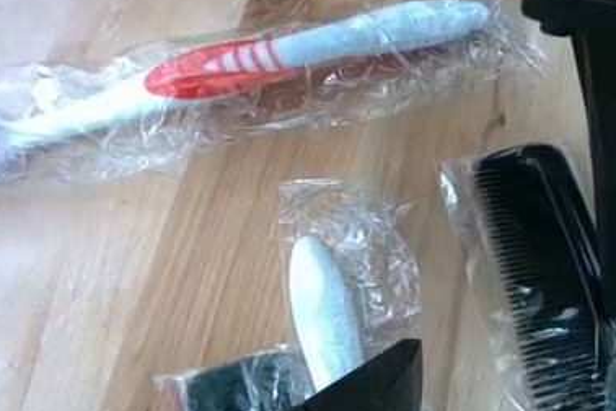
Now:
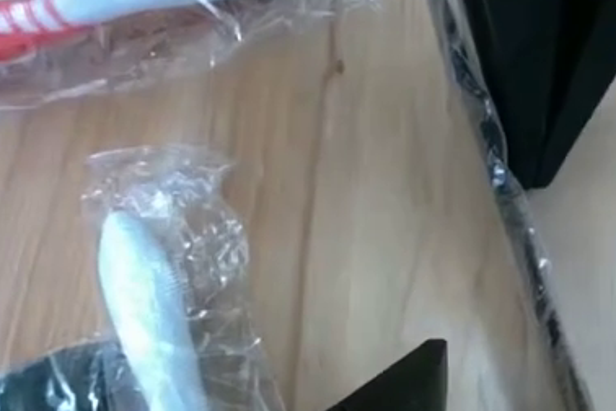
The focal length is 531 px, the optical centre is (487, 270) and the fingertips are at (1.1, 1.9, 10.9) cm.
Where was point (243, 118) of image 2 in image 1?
[414, 159]
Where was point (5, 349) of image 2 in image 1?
[200, 351]
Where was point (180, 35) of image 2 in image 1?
[370, 80]
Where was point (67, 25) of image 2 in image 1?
[282, 67]
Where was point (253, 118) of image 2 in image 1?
[425, 161]
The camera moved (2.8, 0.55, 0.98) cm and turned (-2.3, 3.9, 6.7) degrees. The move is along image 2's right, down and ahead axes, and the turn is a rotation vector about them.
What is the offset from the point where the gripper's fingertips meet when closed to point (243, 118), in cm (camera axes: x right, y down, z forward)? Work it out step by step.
Same point in image 1: (414, 159)
Lens distortion: small
Corrected for the turn = (414, 159) rotated by (2.3, -3.9, -6.7) degrees = (362, 147)
Disparity in x = 362 - 243 = 119 px
Pixels from centre = 362 - 487 = -125 px
Depth = (focal length × move right - pixels from centre × move ahead) / disparity = (531 × 2.8 - (-125) × 0.98) / 119 = (1486.8 - (-122.5)) / 119 = 1609.3 / 119 = 13.5 cm
Right of the camera = (x - centre x) × depth / focal length = (243 - 487) × 13.5 / 531 = -6.2 cm
Down from the camera = (y - centre y) × depth / focal length = (118 - 270) × 13.5 / 531 = -3.9 cm
From the fingertips = (right, down, depth) - fingertips = (-6.2, -3.9, 13.5) - (1.1, 1.9, 10.9) = (-7.3, -5.8, 2.6) cm
Between the fingers? no
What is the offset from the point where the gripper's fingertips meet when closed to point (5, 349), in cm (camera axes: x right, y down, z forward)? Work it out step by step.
Same point in image 1: (200, 351)
Lens distortion: small
Corrected for the turn = (200, 351) rotated by (2.3, -3.9, -6.7) degrees = (164, 368)
Disparity in x = 164 - 5 = 159 px
Pixels from centre = 164 - 487 = -323 px
Depth = (focal length × move right - pixels from centre × move ahead) / disparity = (531 × 2.8 - (-323) × 0.98) / 159 = (1486.8 - (-316.54)) / 159 = 1803.34 / 159 = 11.3 cm
Right of the camera ≈ -10.4 cm
Down from the camera ≈ 1.7 cm
From the fingertips = (right, down, depth) - fingertips = (-10.4, 1.7, 11.3) - (1.1, 1.9, 10.9) = (-11.5, -0.2, 0.4) cm
Between the fingers? no
